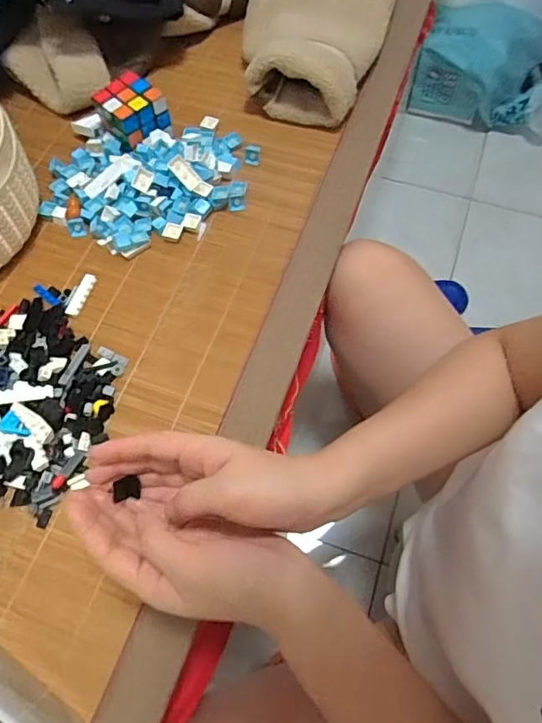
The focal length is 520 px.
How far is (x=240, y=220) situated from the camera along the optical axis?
0.571 meters

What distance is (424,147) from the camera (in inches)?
48.97

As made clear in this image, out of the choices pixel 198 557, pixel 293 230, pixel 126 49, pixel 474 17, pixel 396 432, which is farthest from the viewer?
pixel 474 17

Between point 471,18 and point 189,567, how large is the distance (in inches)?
51.47

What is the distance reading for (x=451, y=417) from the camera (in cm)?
37.0

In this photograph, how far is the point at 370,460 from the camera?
34.4cm

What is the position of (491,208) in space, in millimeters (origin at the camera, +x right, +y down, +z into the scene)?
(510, -355, 1178)

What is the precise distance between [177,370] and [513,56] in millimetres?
1152

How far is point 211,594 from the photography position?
0.303m

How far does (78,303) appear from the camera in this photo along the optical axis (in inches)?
20.73

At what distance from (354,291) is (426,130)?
923 millimetres

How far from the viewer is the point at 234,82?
673 millimetres

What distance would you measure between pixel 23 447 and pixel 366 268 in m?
0.373

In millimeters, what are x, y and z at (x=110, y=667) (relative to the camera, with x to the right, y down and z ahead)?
(-122, 233, 403)

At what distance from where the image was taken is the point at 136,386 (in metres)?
0.493

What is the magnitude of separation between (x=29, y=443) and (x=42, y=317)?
13.5 cm

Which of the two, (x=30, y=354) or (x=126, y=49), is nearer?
(x=30, y=354)

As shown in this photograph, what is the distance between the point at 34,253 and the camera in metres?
0.563

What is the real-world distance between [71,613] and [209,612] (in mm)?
176

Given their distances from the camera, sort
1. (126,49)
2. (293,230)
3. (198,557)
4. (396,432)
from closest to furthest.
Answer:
1. (198,557)
2. (396,432)
3. (293,230)
4. (126,49)

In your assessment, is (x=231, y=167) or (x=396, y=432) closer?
(x=396, y=432)

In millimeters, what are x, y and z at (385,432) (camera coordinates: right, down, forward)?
(79, 49, 355)

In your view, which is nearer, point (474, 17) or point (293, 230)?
point (293, 230)
